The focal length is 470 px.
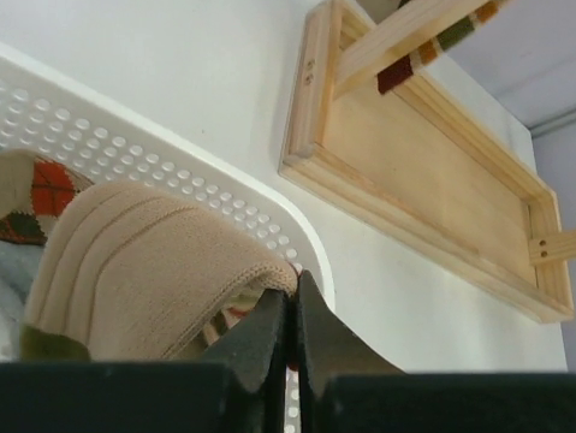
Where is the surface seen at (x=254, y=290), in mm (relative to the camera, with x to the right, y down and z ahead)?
(-10, 21, 133)

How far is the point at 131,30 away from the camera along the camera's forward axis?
1.343 ft

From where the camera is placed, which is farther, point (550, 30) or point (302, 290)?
point (550, 30)

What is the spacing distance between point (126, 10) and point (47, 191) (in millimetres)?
211

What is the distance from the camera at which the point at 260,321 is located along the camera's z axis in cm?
10.6

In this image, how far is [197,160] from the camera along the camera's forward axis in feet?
1.003

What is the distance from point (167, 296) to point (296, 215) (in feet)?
0.713

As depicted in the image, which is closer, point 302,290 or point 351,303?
point 302,290

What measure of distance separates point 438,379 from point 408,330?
529 millimetres

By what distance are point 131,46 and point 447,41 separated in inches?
10.98

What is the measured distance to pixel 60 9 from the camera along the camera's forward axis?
0.371 m

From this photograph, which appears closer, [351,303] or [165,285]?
[165,285]

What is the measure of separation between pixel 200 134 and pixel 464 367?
432 millimetres

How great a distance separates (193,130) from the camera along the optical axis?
42.1cm

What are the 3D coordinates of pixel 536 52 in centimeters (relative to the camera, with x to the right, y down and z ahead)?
(45.4, -29.9, 84.8)

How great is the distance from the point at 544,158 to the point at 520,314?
440mm

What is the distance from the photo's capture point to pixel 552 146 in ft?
3.290

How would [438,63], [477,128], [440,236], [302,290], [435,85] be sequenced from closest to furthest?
[302,290] → [440,236] → [435,85] → [477,128] → [438,63]

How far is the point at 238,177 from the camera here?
320mm

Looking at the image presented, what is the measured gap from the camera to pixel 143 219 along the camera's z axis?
15.4cm

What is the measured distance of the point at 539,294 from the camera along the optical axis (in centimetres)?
67.4

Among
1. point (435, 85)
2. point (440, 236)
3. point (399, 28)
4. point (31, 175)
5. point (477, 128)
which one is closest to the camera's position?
point (31, 175)

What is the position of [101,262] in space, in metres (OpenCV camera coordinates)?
(-0.060, 0.015, 0.152)
